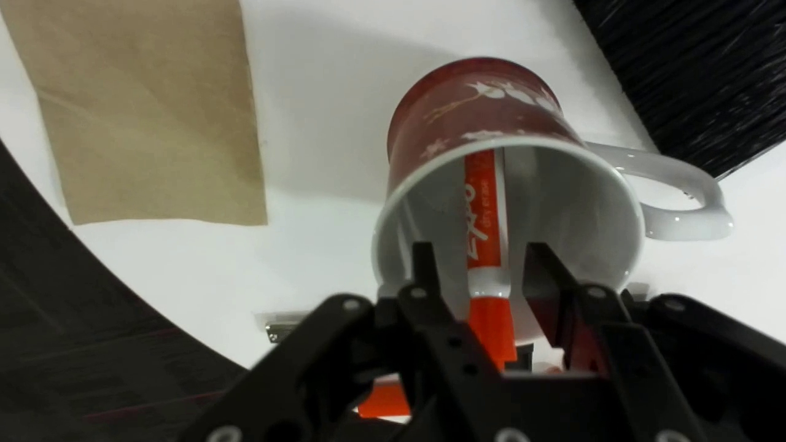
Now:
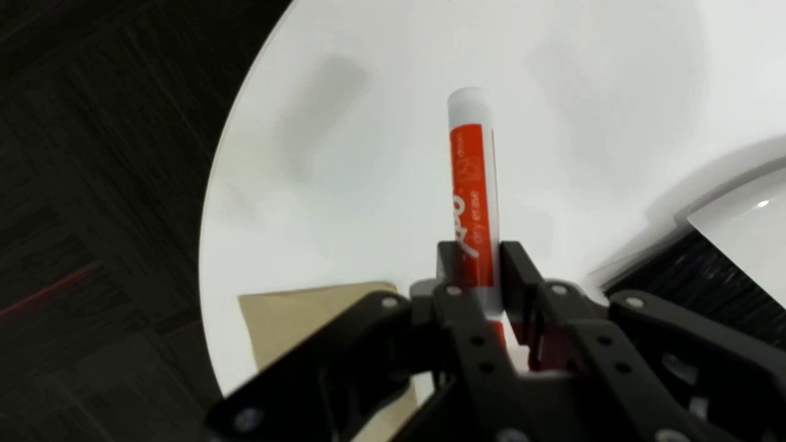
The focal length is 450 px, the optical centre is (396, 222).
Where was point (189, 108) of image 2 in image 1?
out of view
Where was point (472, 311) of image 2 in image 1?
on the gripper
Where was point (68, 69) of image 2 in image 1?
out of view
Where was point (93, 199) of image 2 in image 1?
out of view
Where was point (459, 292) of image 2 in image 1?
on the gripper
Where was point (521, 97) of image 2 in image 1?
out of view
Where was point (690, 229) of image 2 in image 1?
out of view
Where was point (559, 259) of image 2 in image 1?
out of view
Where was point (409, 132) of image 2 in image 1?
out of view
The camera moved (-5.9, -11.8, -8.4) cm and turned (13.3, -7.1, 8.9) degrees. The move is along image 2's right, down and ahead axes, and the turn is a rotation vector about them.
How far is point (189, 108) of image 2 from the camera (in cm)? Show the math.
Match in image 1: out of view, so can't triangulate
Depth ≈ 97.3 cm
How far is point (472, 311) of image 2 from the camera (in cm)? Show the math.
Match in image 1: it moves with the camera, so can't triangulate
Depth ≈ 11.5 cm
